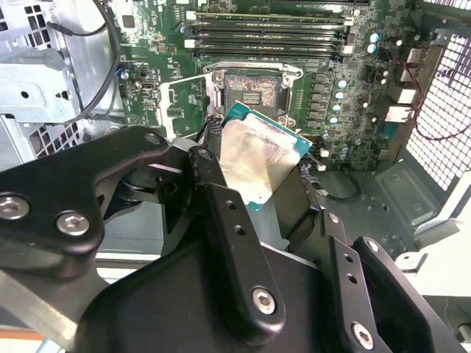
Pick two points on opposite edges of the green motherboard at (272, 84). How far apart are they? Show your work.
Actual size ≈ 28.2 cm
Endpoints: (120, 84), (388, 84)
Size in pixels = 388 − 120 = 268 px
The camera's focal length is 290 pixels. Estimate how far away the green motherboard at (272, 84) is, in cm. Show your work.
Distance = focal length × actual size / size in pixels = 290 × 28.2 / 268 = 30.5 cm
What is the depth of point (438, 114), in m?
0.255
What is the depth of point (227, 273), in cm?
6.6
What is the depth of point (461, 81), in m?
0.230
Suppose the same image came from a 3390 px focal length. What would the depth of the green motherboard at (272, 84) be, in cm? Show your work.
Distance = focal length × actual size / size in pixels = 3390 × 28.2 / 268 = 356.7 cm
